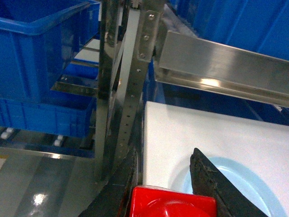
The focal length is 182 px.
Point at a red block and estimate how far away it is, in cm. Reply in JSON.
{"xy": [171, 205], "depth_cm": 6.5}
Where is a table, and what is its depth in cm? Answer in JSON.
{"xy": [189, 126], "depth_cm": 42.3}
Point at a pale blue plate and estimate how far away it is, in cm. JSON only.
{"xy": [243, 181], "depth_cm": 34.7}
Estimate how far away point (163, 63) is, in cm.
35.2
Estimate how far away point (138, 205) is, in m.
0.07
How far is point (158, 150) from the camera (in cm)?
35.9
